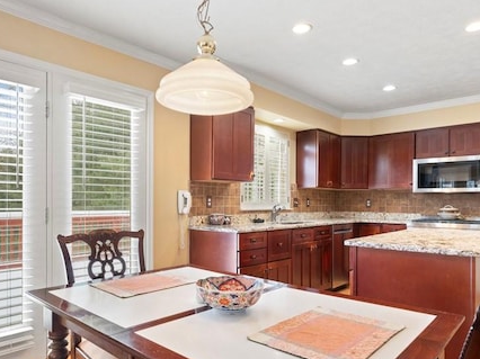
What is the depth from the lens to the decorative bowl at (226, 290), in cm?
120.7
